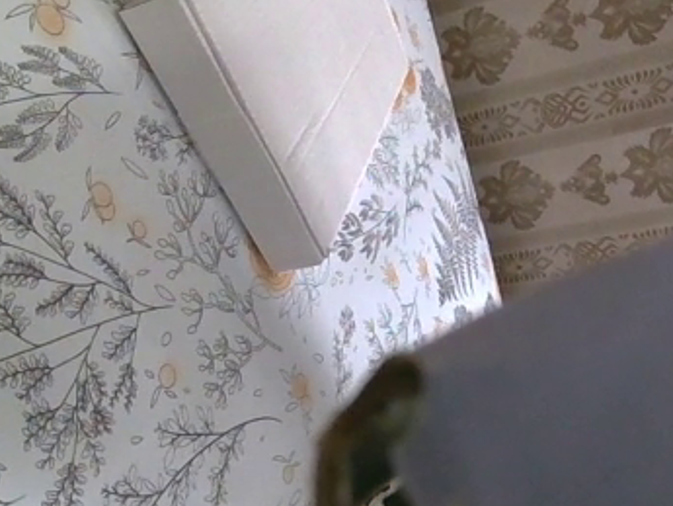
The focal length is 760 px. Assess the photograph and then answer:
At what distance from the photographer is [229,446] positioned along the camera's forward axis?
0.31 metres

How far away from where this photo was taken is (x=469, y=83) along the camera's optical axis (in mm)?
700

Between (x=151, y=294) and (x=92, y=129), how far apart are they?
6.2 cm

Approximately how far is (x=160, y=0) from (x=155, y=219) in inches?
3.11

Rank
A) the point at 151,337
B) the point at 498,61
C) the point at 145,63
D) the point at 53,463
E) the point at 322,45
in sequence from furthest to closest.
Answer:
1. the point at 498,61
2. the point at 322,45
3. the point at 145,63
4. the point at 151,337
5. the point at 53,463

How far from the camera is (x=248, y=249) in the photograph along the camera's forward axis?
0.34 meters

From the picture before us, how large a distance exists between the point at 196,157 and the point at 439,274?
28.2 cm

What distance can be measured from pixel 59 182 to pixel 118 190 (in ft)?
0.09

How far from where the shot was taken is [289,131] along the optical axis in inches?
13.06

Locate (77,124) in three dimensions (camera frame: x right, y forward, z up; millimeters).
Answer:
(-88, 266, 44)

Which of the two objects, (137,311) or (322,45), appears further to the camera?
(322,45)

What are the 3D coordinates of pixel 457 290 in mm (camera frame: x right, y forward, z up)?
(95, 590, -29)

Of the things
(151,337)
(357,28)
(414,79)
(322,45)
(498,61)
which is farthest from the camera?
(498,61)

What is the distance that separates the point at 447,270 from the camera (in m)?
0.58

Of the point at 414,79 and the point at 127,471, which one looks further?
the point at 414,79

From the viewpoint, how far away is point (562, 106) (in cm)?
67.3

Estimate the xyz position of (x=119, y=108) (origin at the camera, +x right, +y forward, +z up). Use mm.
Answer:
(-79, 286, 53)

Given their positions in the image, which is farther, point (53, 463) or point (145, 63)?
point (145, 63)

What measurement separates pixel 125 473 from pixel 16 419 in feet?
0.16

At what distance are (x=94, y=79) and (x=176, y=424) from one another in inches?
5.05

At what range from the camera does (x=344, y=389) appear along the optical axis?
0.40 m

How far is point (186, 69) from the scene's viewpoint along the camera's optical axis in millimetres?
296

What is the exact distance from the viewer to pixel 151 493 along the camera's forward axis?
0.27 m
